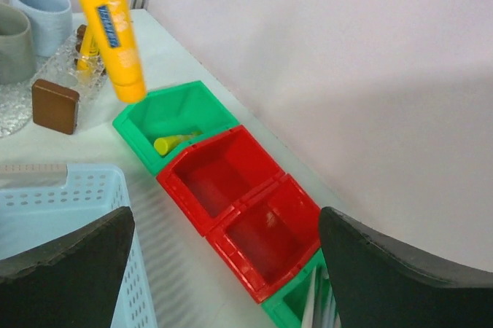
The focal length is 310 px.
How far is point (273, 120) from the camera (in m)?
0.74
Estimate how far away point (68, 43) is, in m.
0.53
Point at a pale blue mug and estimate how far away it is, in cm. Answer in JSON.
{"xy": [58, 25], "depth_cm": 53.4}
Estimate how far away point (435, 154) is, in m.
0.56
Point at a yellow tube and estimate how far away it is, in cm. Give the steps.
Pixel: (123, 54)
Opposite edges: (100, 53), (135, 44)
Size in the image = √((135 - 100)² + (53 - 44)²) = 36 px
Physical size ≈ 2.9 cm
Distance = focal length × physical size / size in the image = 310 × 2.9 / 36 = 25.0 cm
